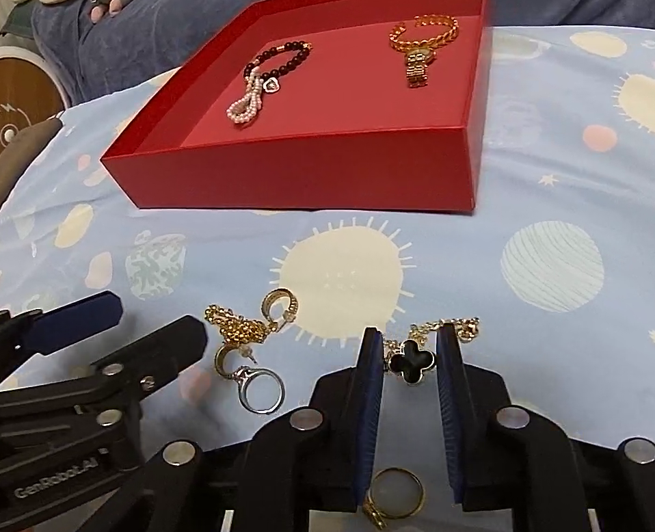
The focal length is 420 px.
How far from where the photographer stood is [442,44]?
284mm

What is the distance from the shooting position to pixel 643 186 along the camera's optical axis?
0.161 m

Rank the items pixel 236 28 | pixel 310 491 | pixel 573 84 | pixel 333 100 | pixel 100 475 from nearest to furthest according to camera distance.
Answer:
pixel 310 491 < pixel 100 475 < pixel 573 84 < pixel 333 100 < pixel 236 28

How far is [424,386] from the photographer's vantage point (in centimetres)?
15.3

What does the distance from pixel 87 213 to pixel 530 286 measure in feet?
1.076

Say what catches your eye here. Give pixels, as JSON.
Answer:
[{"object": "clover bracelet", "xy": [409, 364]}]

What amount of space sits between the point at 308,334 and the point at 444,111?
15.7cm

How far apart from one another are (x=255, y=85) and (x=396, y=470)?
0.293m

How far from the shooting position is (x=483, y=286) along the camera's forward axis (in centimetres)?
16.8

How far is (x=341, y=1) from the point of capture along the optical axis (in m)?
0.335

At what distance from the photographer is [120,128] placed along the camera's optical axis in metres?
0.383

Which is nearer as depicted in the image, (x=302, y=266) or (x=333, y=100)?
(x=302, y=266)

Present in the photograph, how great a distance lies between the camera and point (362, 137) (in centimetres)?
16.9

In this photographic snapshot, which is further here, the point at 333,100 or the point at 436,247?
the point at 333,100

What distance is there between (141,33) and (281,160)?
0.961m

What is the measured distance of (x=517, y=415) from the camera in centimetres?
7.3

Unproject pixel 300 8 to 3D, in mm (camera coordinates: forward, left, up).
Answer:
(354, 36, 246)

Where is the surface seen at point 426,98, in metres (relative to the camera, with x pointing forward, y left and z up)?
(0.251, -0.061, 0.108)
